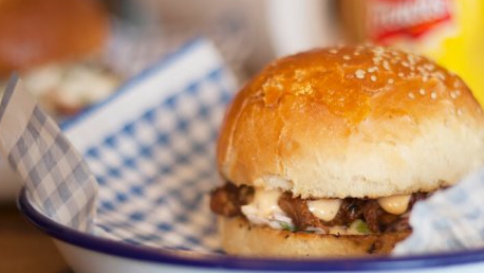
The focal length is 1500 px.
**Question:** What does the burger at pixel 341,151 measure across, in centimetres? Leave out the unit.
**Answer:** 12

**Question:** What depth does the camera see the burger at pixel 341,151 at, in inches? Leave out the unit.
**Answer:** 24

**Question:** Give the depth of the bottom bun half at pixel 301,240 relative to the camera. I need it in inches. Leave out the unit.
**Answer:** 24

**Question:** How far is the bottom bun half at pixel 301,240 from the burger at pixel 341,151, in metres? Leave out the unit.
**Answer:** 0.04

